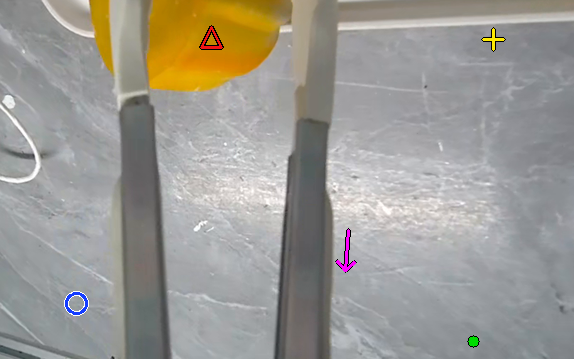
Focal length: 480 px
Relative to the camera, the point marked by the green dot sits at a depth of 25 centimetres.
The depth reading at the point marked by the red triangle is 16 centimetres.
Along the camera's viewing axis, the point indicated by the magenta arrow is 26 centimetres out.
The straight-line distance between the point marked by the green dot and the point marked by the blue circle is 26 centimetres.
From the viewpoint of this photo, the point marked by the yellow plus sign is 20 centimetres away.
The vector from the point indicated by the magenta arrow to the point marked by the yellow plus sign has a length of 12 centimetres.
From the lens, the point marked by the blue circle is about 34 centimetres away.
